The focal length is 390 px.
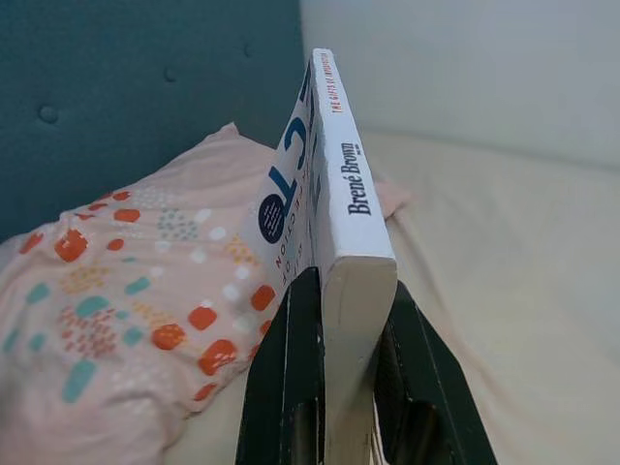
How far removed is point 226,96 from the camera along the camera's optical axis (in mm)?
843

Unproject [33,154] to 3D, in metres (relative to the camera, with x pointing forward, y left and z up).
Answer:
(0.552, 0.386, 0.104)

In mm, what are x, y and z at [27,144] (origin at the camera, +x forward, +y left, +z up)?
(543, 387, 116)

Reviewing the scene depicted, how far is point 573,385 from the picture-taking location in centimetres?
45.2

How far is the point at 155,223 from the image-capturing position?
20.80 inches

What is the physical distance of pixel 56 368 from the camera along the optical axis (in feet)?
1.294

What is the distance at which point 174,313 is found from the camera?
446 mm

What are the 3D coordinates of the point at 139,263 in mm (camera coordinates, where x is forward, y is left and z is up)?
(475, 203, -41)

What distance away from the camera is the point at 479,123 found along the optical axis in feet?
3.014

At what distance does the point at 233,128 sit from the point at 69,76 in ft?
1.162

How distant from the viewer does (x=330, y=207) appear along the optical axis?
0.085 meters

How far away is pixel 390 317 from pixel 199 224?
1.621 ft

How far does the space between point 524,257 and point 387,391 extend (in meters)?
0.643

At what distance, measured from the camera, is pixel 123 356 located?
399mm

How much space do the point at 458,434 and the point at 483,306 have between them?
54.6 cm

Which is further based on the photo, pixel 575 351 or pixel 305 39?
pixel 305 39

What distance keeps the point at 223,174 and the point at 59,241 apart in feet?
0.849

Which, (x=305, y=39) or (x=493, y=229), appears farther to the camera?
(x=305, y=39)

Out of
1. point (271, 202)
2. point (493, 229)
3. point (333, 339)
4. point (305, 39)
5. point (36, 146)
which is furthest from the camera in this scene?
point (305, 39)

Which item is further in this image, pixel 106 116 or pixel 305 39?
pixel 305 39

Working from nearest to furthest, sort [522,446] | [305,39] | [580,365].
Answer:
[522,446] → [580,365] → [305,39]

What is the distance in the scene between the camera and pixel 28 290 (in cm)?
44.7
